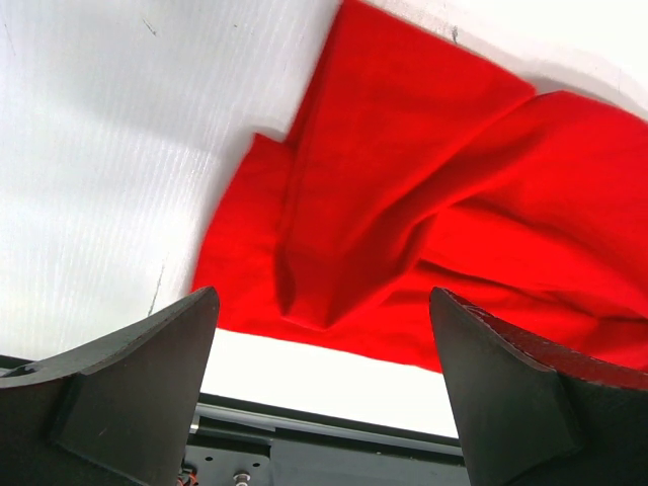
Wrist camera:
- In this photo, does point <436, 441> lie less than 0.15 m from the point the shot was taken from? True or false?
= False.
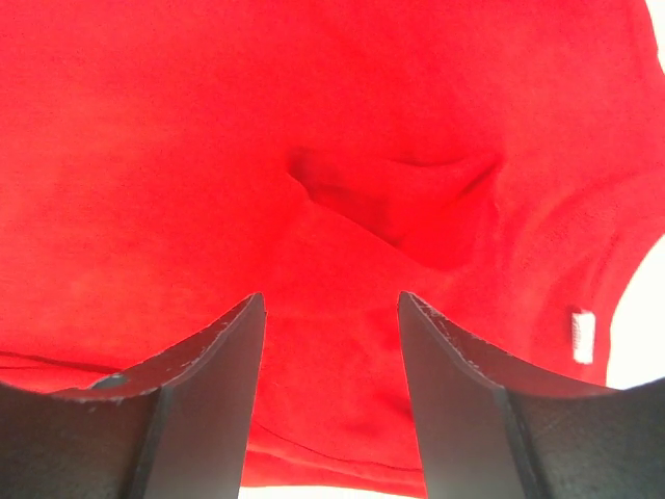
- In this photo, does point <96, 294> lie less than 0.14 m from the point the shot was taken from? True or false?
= False.
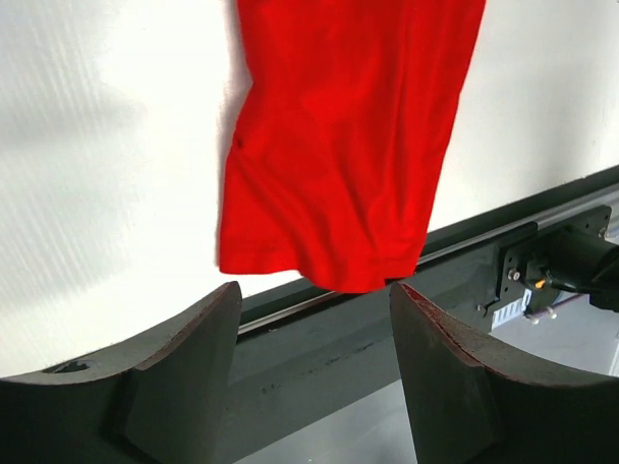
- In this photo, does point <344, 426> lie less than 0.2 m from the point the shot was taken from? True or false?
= False.
